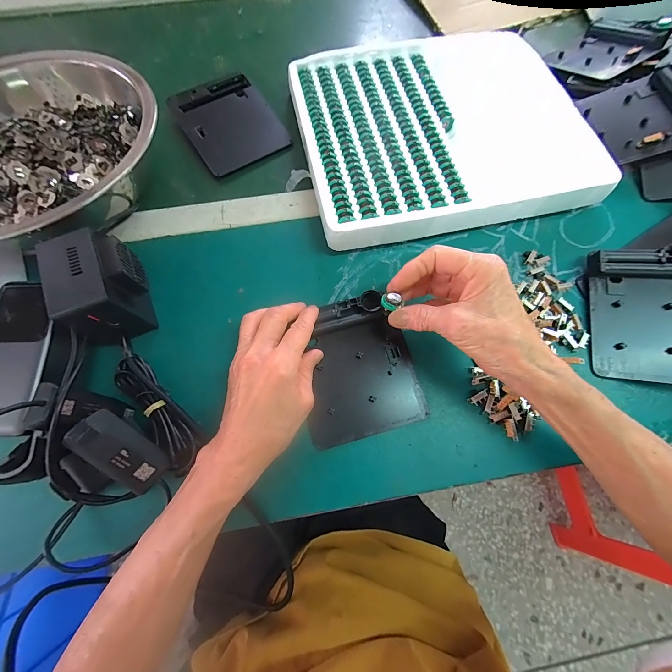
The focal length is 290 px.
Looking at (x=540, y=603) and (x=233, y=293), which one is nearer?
(x=233, y=293)

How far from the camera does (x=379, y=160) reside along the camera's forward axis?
320 millimetres

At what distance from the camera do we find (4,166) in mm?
265

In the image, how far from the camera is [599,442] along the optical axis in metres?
0.20

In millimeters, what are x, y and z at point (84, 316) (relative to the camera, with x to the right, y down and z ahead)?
(-199, -15, 227)

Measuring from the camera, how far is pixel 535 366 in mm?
191

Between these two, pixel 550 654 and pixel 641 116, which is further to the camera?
pixel 550 654

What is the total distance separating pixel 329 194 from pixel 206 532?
317 mm

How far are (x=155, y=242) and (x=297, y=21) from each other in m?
0.43

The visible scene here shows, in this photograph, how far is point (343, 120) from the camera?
1.122 feet

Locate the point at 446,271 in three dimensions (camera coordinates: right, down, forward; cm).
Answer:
(8.7, -5.1, 22.6)

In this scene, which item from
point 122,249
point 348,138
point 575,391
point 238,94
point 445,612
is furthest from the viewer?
point 238,94

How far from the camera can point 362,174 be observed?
312 millimetres

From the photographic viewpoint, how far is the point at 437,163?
320 mm

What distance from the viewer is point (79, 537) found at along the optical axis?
0.24 m

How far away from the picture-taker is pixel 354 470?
255mm

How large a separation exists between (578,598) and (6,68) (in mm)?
1644

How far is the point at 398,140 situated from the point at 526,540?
117.3cm

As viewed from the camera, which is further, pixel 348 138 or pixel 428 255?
pixel 348 138

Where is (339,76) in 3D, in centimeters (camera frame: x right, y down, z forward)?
(0.5, -33.4, 36.9)

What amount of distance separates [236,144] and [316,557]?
49.7cm

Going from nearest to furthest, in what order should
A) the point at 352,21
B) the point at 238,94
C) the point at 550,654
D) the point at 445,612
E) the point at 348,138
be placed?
the point at 445,612, the point at 348,138, the point at 238,94, the point at 352,21, the point at 550,654

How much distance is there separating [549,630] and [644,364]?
42.08 inches
